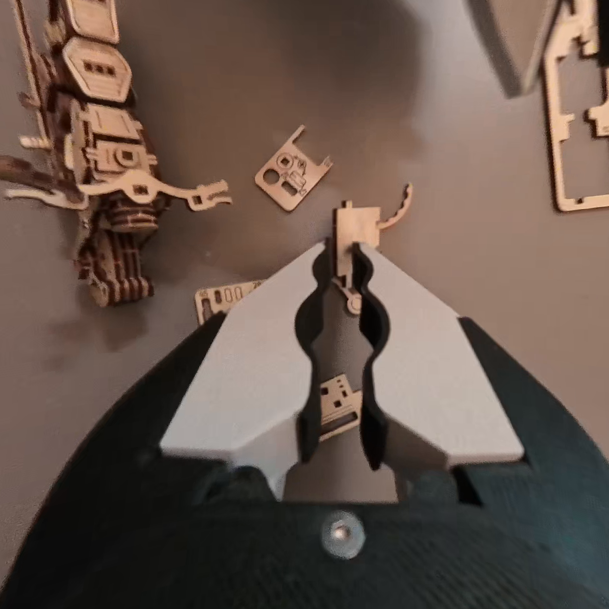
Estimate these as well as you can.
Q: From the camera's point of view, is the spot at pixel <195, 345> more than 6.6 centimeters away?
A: Yes.
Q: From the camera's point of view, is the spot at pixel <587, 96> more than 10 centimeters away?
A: Yes.
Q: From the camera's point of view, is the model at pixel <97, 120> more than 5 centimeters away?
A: Yes.
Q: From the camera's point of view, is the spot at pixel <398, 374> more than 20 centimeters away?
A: No.
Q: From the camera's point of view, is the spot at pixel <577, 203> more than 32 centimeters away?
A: No.
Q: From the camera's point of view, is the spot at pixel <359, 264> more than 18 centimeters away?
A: No.
